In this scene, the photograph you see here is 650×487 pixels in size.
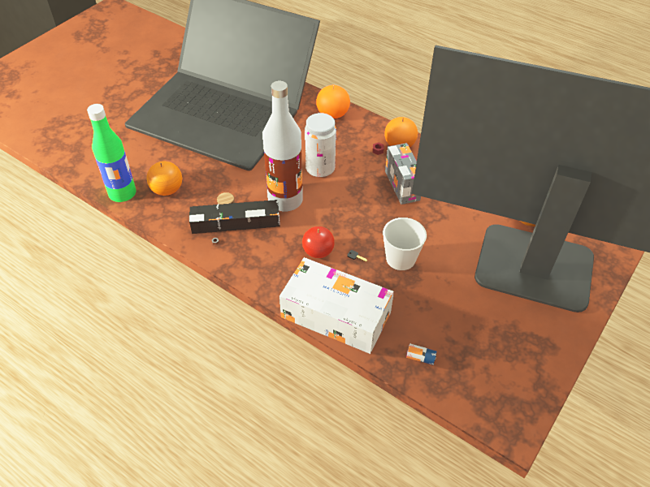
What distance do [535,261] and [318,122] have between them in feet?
1.729

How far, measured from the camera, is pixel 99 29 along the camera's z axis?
6.150 ft

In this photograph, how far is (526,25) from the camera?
2.987 m

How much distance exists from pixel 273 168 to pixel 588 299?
26.26 inches

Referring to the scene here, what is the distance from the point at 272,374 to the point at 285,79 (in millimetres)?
800

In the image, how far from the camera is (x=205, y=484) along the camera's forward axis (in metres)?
1.658

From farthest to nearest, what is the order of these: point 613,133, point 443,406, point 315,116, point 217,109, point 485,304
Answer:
point 217,109
point 315,116
point 485,304
point 443,406
point 613,133

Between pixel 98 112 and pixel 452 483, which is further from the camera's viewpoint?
pixel 452 483

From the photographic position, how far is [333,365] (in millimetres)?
1875

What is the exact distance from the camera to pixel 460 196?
4.131 feet

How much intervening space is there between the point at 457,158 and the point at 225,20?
0.781m

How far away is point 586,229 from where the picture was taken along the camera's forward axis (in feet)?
3.990

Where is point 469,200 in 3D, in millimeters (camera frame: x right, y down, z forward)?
(273, -81, 1261)

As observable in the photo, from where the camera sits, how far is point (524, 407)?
1145 millimetres

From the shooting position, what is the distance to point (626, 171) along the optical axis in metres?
1.095

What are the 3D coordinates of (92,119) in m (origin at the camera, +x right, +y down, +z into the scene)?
(-0.453, -0.241, 1.295)

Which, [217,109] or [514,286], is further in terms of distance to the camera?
[217,109]
